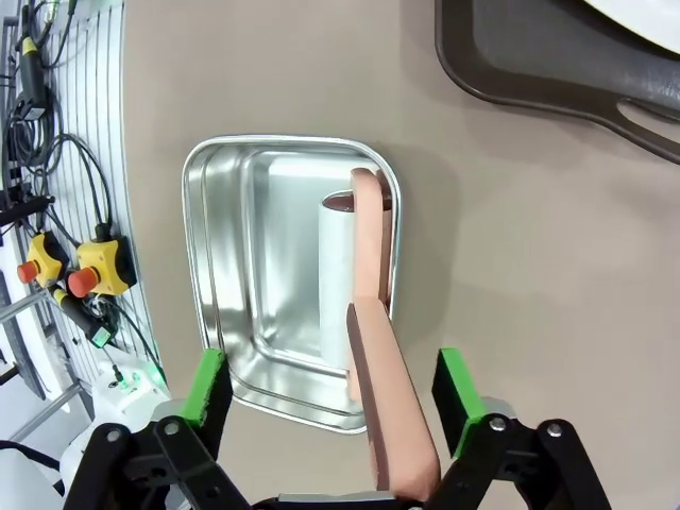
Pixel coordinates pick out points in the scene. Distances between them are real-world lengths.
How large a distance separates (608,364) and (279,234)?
0.834 ft

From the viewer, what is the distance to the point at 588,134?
0.181 m

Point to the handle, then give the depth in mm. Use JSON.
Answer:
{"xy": [387, 425], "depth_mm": 113}

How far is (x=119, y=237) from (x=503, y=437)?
59.9 cm

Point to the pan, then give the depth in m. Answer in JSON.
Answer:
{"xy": [230, 266], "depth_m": 0.264}

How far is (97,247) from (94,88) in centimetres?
24.3

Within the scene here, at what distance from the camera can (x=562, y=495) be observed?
73 millimetres

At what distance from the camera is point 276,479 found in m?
0.381

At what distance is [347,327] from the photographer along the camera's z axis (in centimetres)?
18.8

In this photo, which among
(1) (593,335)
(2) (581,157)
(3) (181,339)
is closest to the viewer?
(2) (581,157)

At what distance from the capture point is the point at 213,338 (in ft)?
0.835

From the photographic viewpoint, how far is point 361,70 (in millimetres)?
212

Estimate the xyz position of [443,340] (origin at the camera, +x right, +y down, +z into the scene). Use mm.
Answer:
(70, 55, 256)

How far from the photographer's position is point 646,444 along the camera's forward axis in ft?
0.744

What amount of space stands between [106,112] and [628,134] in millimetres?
602

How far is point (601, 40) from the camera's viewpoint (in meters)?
0.156

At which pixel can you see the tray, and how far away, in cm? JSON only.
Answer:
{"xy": [531, 63], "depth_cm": 17.6}

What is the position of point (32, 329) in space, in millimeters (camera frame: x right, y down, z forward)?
(-760, 169, 721)

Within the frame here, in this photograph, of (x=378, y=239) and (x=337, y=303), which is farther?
(x=337, y=303)

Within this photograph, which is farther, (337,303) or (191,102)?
(191,102)
